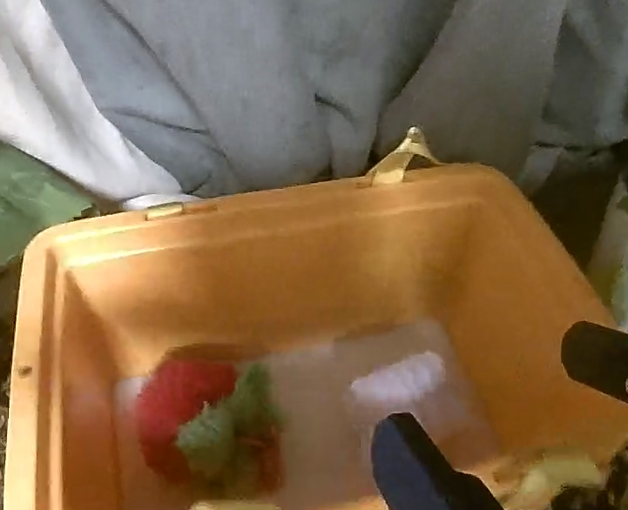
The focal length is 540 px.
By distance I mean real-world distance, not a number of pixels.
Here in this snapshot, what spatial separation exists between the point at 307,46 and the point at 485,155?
13.7 cm

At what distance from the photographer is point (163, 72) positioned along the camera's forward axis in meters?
0.340

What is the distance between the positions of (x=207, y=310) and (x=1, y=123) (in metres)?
0.174

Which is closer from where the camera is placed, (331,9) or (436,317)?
(331,9)

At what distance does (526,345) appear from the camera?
1.005ft

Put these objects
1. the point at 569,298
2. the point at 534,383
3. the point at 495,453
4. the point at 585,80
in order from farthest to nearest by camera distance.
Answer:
1. the point at 585,80
2. the point at 495,453
3. the point at 534,383
4. the point at 569,298

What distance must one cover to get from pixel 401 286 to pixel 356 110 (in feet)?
0.403

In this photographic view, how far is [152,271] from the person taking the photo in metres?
0.295

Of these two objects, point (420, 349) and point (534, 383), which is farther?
point (420, 349)

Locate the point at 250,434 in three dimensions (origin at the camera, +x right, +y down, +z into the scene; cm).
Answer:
(-3.3, 10.2, 29.2)

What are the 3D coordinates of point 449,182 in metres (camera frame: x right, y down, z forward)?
(0.086, -0.045, 0.327)

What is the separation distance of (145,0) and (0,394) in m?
0.299

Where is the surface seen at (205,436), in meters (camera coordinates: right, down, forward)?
(-0.055, 0.096, 0.268)

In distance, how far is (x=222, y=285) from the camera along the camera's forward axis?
0.320 metres

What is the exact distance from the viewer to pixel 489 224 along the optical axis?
1.086 ft

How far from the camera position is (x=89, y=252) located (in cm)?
27.5

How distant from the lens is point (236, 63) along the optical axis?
279 millimetres

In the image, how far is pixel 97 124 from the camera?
1.194 ft

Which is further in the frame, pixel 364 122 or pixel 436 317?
pixel 436 317

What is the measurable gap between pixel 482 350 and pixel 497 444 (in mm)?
65

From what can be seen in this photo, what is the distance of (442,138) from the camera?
0.329 metres

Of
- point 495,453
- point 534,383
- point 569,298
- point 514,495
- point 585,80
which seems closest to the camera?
point 514,495

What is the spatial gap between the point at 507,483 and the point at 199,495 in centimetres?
18.6
